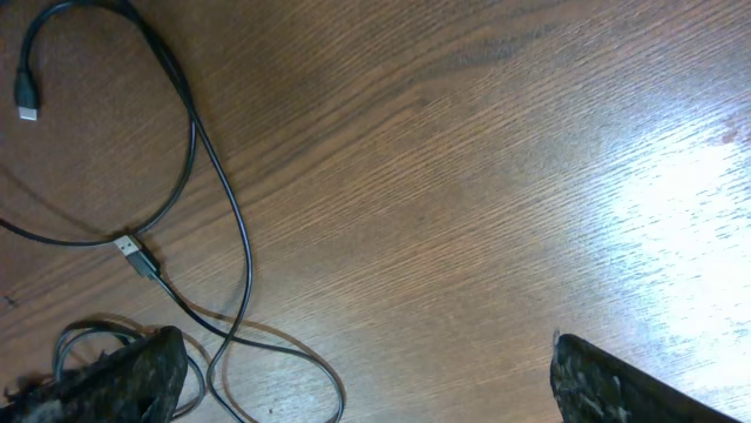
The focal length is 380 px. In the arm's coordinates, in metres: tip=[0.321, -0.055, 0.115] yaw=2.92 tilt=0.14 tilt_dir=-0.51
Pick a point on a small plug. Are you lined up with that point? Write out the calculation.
Small plug: pixel (25, 93)
Going straight down, the gripper lands at: (403, 190)
Offset right in the picture ≈ -0.214 m
Offset up in the picture ≈ 0.048 m
Picture right, in the arm's axes = (cos(yaw), sin(yaw)) = (cos(2.92), sin(2.92)) = (-0.976, 0.220)
Picture up, in the arm's axes = (-sin(yaw), cos(yaw)) = (-0.220, -0.976)
Move = offset right × picture right + offset up × picture up = -0.214 × (-0.976, 0.220) + 0.048 × (-0.220, -0.976) = (0.198, -0.094) m
Goal = tip + move = (0.321, -0.055) + (0.198, -0.094) = (0.519, -0.149) m
Distance to move = √(0.198² + (-0.094)²) = 0.219 m
Lined up (within 0.02 m)? 0.219 ≥ 0.02, so no
